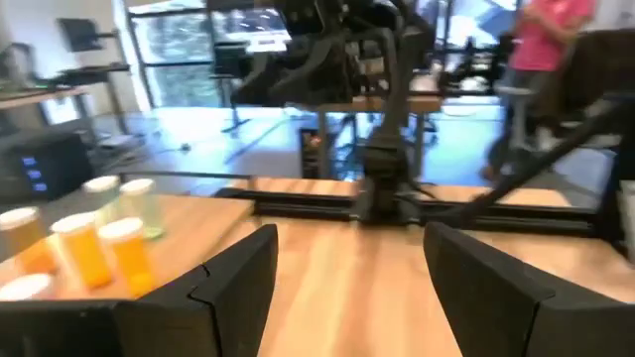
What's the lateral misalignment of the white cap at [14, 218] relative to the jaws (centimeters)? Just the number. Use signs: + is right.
-27
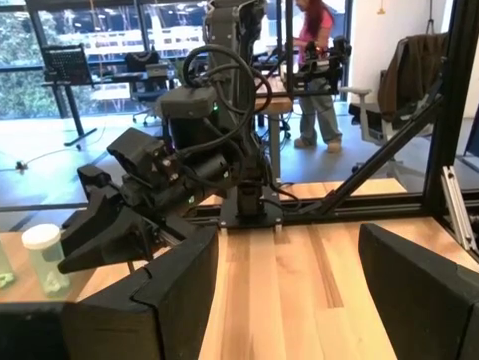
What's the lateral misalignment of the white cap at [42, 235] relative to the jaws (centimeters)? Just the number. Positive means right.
-19
